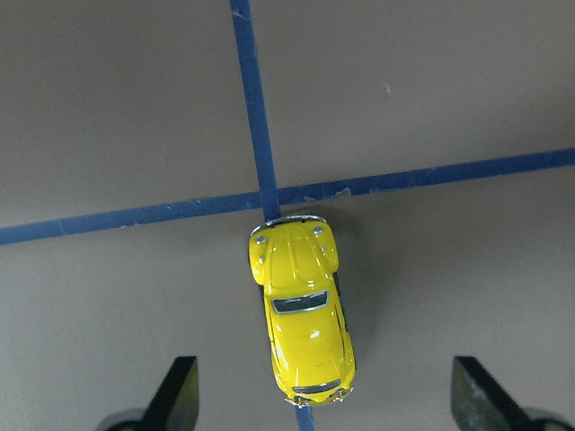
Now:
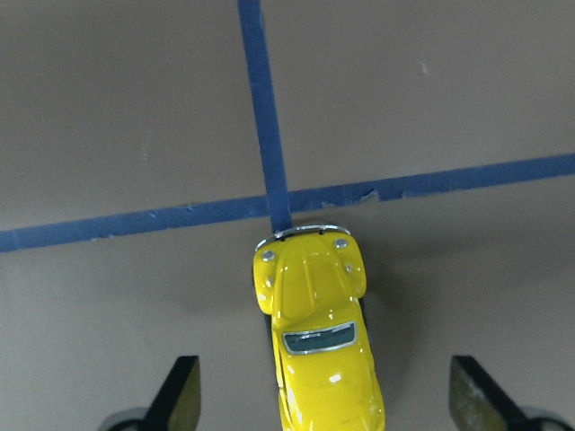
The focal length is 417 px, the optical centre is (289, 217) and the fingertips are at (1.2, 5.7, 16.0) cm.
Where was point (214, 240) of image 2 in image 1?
[218, 227]
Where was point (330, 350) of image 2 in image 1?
[308, 311]
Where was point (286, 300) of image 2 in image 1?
[274, 273]
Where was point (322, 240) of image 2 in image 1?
[304, 227]
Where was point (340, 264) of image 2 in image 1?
[316, 246]
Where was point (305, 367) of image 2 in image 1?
[288, 324]
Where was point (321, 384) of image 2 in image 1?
[301, 336]
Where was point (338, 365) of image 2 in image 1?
[314, 323]
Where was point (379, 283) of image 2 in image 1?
[351, 259]
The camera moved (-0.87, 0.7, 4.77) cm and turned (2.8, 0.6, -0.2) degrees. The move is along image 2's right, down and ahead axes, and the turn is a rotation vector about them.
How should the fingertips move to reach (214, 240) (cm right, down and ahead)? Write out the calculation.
Match in image 1: (218, 227)
Lens distortion: small
With the camera's turn undone = (218, 227) rotated by (-2.8, -0.6, 0.2) degrees = (213, 247)
Disparity in y = 247 - 240 = 7 px, too small to triangulate
Depth ~ 19.4 cm
Right of the camera = (x - centre x) * depth / focal length = (214 - 289) * 19.4 / 417 = -3.5 cm
Down from the camera = (y - centre y) * depth / focal length = (240 - 217) * 19.4 / 417 = 1.1 cm
From the fingertips = (right, down, depth) - fingertips = (-3.5, 1.1, 19.4) - (1.2, 5.7, 16.0) = (-4.7, -4.6, 3.4) cm
Between the fingers? no
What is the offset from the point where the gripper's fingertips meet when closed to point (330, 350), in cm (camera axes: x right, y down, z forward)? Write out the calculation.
Match in image 1: (308, 311)
Lens distortion: small
With the camera's turn undone = (308, 311) rotated by (-2.8, -0.6, 0.2) degrees = (303, 333)
Disparity in x = 303 - 330 = -27 px
Pixels from centre = 303 - 289 = 14 px
Depth = (focal length * move right - pixels from centre * move ahead) / disparity = (417 * (-0.87) - 14 * 4.77) / (-27) = (-362.79 - 66.78) / (-27) = -429.57 / (-27) = 15.9 cm
Right of the camera = (x - centre x) * depth / focal length = (330 - 289) * 15.9 / 417 = 1.6 cm
Down from the camera = (y - centre y) * depth / focal length = (350 - 217) * 15.9 / 417 = 5.1 cm
From the fingertips = (right, down, depth) - fingertips = (1.6, 5.1, 15.9) - (1.2, 5.7, 16.0) = (0.4, -0.6, -0.1) cm
Between the fingers? yes
